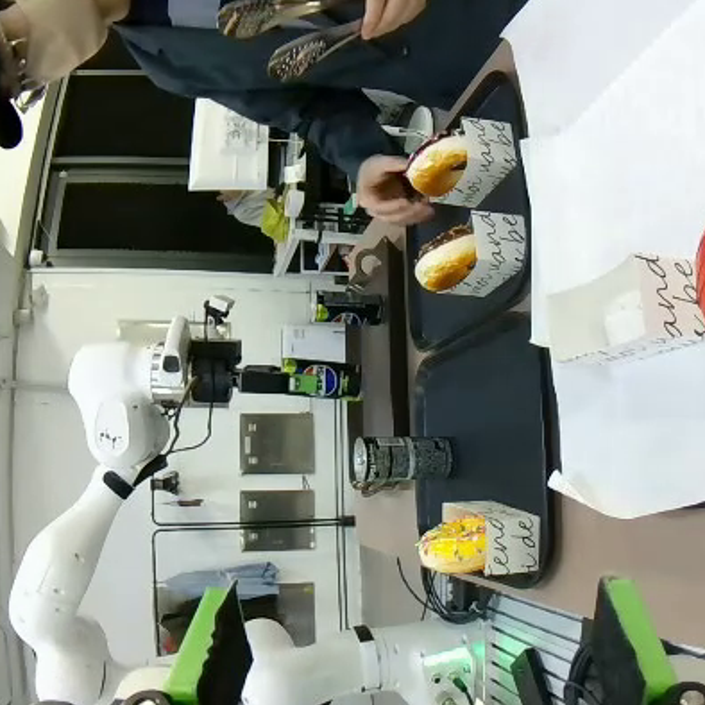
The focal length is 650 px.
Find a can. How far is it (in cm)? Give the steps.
Pixel: (346, 308)
Edges: (311, 305), (382, 312)
Size in pixels = √((382 - 311)² + (312 - 305)²) = 71 px
Real size ≈ 11.5 cm
Depth = focal length · real size / size in pixels = 650 · 11.5 / 71 = 105.3 cm
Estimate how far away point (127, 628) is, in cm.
336.8
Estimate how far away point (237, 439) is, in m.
3.502
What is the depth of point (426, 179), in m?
0.625
